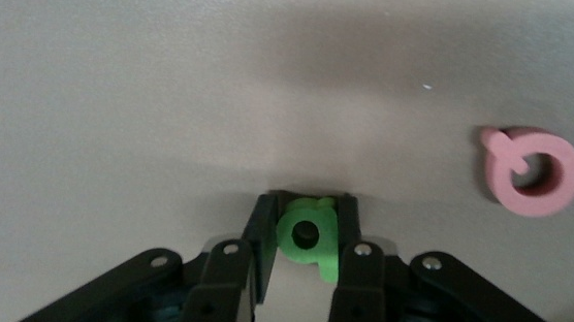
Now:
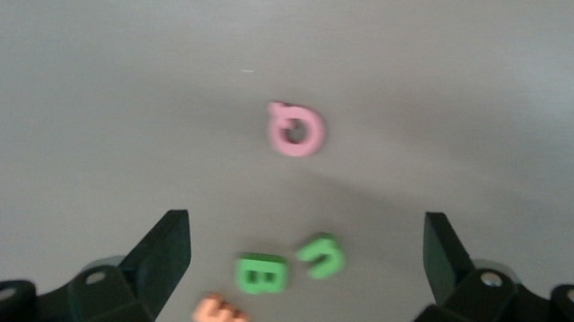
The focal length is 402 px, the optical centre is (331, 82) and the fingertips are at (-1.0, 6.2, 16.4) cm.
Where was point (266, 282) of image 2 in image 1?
out of view
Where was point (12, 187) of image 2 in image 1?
out of view
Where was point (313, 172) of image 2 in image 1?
[571, 243]
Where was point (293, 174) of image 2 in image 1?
[537, 250]
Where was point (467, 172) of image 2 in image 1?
out of view
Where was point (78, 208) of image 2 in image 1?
out of view
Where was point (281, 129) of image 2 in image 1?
[512, 176]
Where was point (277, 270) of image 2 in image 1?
out of view
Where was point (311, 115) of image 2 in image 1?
[561, 144]
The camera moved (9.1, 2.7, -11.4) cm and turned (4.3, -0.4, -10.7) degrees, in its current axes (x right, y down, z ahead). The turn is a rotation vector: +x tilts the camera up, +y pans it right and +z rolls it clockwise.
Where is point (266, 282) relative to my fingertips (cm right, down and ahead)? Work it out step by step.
Same point in image 1: out of view, so can't triangulate
Depth by eye ≈ 26.8 cm
Right of the camera ≈ -4.4 cm
Down from the camera ≈ 13.5 cm
From the fingertips = (right, down, depth) - fingertips = (-4.4, 13.5, 26.8) - (-1.0, 6.2, 16.4) = (-3.4, 7.3, 10.4) cm
Would the fingertips close on that exact spot? no
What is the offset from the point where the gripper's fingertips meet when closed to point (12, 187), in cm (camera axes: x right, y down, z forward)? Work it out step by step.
Same point in image 1: out of view, so can't triangulate
Depth by eye ≈ 28.6 cm
Right of the camera ≈ -23.0 cm
Down from the camera ≈ 7.5 cm
From the fingertips = (right, down, depth) - fingertips = (-23.0, 7.5, 28.6) - (-1.0, 6.2, 16.4) = (-22.0, 1.3, 12.2) cm
Would the fingertips close on that exact spot? no
